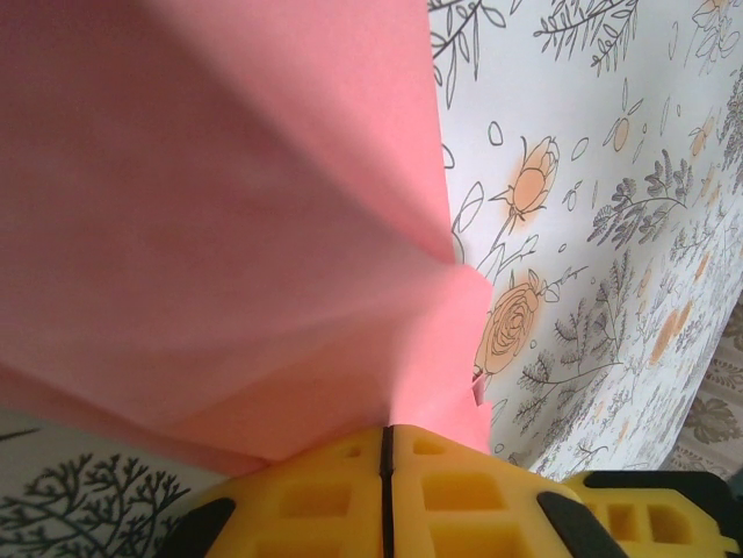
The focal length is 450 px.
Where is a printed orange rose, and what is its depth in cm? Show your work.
Location: (512, 319)
Edges: (490, 373), (526, 283)
Apparent span = sqrt((526 - 490)^2 + (373 - 283)^2) = 97 px
Real span ≈ 2.6 cm
Depth = focal length * real span / apparent span = 450 * 2.6 / 97 = 12.1 cm
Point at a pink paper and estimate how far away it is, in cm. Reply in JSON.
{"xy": [236, 291], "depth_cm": 5.8}
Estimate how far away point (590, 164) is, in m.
0.12
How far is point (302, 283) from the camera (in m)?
0.06
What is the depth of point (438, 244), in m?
0.08
